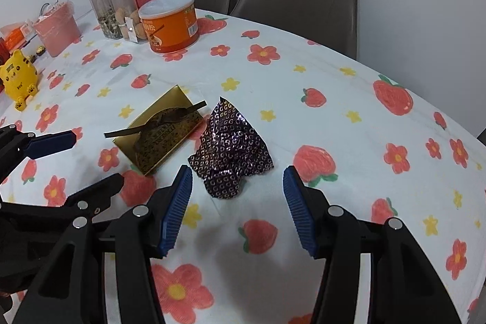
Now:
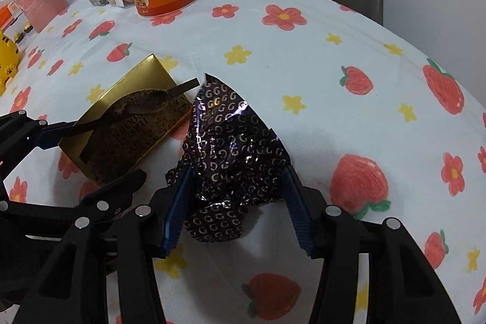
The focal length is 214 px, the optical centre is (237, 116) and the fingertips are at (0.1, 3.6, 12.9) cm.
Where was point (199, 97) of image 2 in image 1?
[215, 111]
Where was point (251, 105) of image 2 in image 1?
[243, 115]
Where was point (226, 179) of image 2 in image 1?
[229, 156]
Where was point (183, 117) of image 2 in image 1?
[197, 125]
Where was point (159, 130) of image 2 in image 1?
[182, 133]
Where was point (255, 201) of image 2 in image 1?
[246, 172]
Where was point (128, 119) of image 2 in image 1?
[163, 126]
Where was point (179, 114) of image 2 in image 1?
[195, 123]
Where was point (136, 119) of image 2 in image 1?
[167, 126]
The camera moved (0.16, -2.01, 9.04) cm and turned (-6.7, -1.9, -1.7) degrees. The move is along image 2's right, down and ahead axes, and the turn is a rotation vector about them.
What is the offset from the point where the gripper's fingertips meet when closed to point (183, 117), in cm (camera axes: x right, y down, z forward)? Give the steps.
Match in image 1: (197, 125)
Lens distortion: small
Without the rotation = (197, 125) rotated by (6.7, 1.9, 1.7) degrees = (204, 99)
Shift in x = 204 - 183 = 21 px
Pixels from centre = 204 - 237 = -33 px
Depth = (focal length · move right - pixels from centre · move ahead) / shift = (214 · 0.16 - (-33) · 9.04) / 21 = (34.24 - (-298.32)) / 21 = 332.56 / 21 = 15.8 cm
Right of the camera = (x - centre x) · depth / focal length = (183 - 237) · 15.8 / 214 = -4.0 cm
Down from the camera = (y - centre y) · depth / focal length = (117 - 116) · 15.8 / 214 = 0.1 cm
From the fingertips = (right, down, depth) - fingertips = (-4.0, 0.1, 15.8) - (0.1, 3.6, 12.9) = (-4.1, -3.5, 2.9) cm
Between the fingers? no
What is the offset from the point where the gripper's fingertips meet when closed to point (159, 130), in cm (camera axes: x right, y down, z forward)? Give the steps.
Match in image 1: (182, 133)
Lens distortion: small
Without the rotation = (182, 133) rotated by (6.7, 1.9, 1.7) degrees = (190, 106)
Shift in x = 190 - 159 = 31 px
Pixels from centre = 190 - 237 = -47 px
Depth = (focal length · move right - pixels from centre · move ahead) / shift = (214 · 0.16 - (-47) · 9.04) / 31 = (34.24 - (-424.88)) / 31 = 459.12 / 31 = 14.8 cm
Right of the camera ≈ -5.7 cm
Down from the camera ≈ 1.0 cm
From the fingertips = (right, down, depth) - fingertips = (-5.7, 1.0, 14.8) - (0.1, 3.6, 12.9) = (-5.8, -2.6, 1.9) cm
Between the fingers? no
